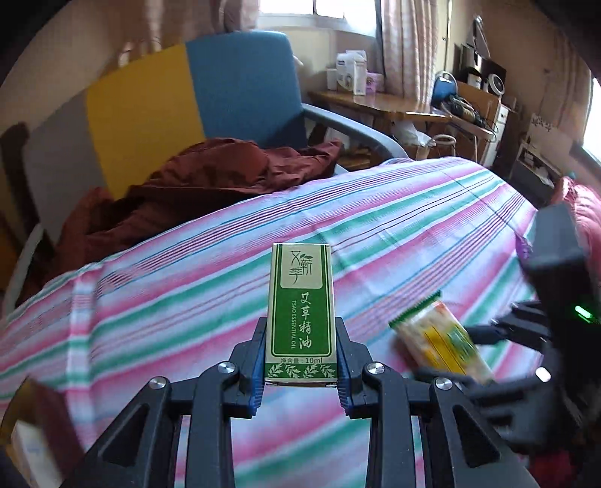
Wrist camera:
Work out how far the spot at column 229, row 111 is from the camera's viewpoint.
(A) 2940 mm (B) 1346 mm (C) 616 mm (D) 282 mm
=> C
For the green essential oil box located at column 301, row 312 and the striped tablecloth located at column 376, row 225, which is farther from the camera?
(A) the striped tablecloth (B) the green essential oil box
=> A
How far from the green essential oil box located at column 301, row 312 is the striped tablecloth located at column 376, row 225?
(A) 213 mm (B) 117 mm (C) 64 mm
=> A
Give me the difference in range between the spot at column 233, row 170 and the spot at column 475, row 377, the first being farther.
(A) 525 mm (B) 249 mm (C) 118 mm (D) 1106 mm
=> B
Give me the range from the camera to the spot at column 366, row 227.
(A) 394 mm (B) 276 mm
=> B
Distance of the spot at column 474, row 300 from the lens?
(A) 96 mm (B) 46 mm (C) 202 mm
=> C
How far does the spot at column 166, row 159 lie from the point of view of this shot?
(A) 614 mm (B) 337 mm
=> A
Need depth of the spot at column 182, row 353 from the camera.
(A) 177 mm (B) 83 mm
=> A
